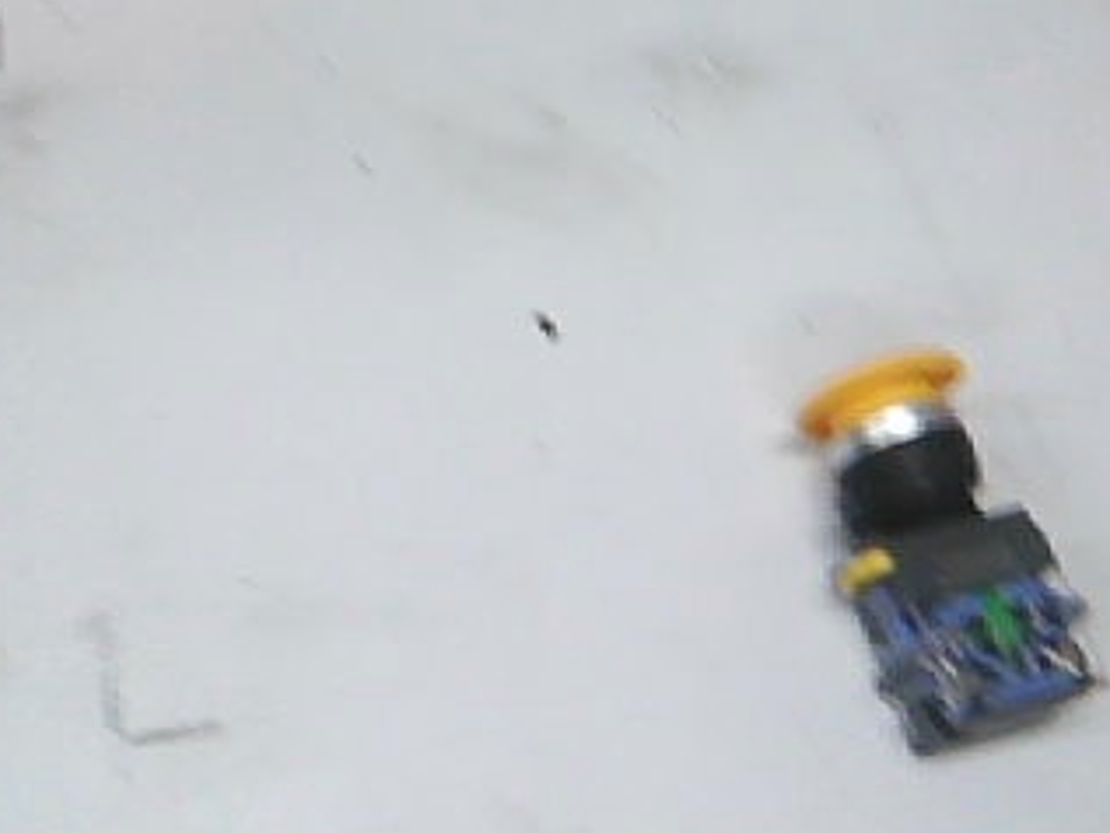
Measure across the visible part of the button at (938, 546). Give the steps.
Physical size ≈ 7.6 cm
Edges: (862, 364), (1014, 726)
Apparent size = √((1014 − 862)² + (726 − 364)²) = 393 px
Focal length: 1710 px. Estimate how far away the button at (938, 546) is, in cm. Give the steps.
Distance = focal length × physical size ÷ apparent size = 1710 × 7.6 ÷ 393 = 33.1 cm
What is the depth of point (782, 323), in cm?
39.7
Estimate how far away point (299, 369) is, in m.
0.37
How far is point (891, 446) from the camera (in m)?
0.35
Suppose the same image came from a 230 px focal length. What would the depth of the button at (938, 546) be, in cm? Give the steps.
Distance = focal length × physical size ÷ apparent size = 230 × 7.6 ÷ 393 = 4.4 cm
